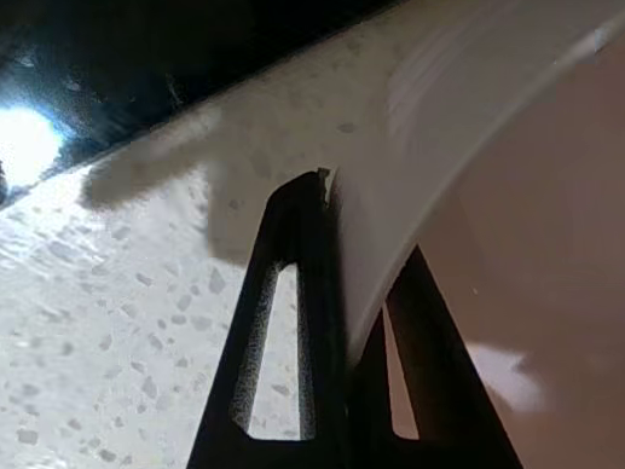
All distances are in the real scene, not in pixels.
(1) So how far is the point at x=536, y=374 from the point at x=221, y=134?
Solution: About 9.2 cm
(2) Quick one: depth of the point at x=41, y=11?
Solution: About 16.5 cm
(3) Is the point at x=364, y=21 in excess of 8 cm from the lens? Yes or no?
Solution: Yes
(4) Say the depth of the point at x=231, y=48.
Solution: About 17.4 cm
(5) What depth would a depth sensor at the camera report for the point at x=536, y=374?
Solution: About 18.7 cm
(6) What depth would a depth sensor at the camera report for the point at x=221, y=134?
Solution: About 18.2 cm
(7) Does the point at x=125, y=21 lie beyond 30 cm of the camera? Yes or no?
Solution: No
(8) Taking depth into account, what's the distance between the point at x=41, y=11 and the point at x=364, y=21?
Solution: About 7.1 cm
